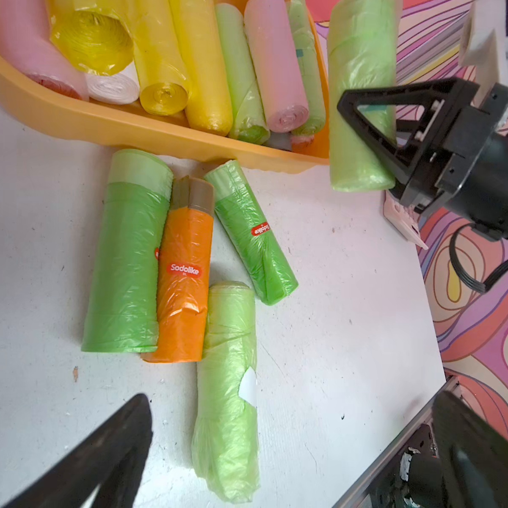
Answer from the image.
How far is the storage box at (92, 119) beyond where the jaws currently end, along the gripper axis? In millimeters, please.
roughly 135 millimeters

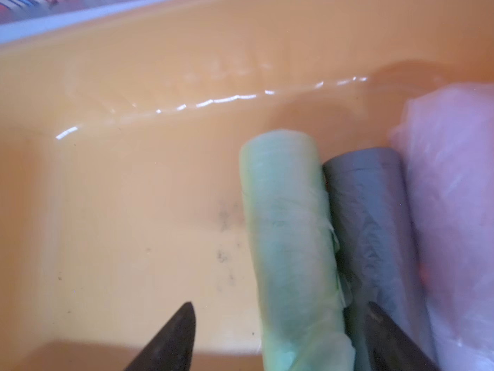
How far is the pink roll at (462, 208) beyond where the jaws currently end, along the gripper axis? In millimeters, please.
roughly 30 millimeters

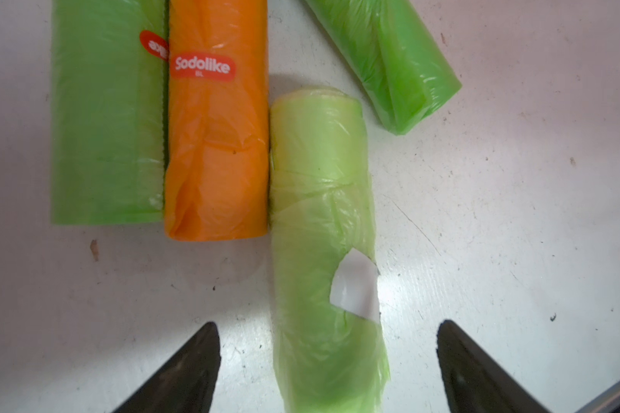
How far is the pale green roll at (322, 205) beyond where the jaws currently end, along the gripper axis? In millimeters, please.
roughly 32 millimeters

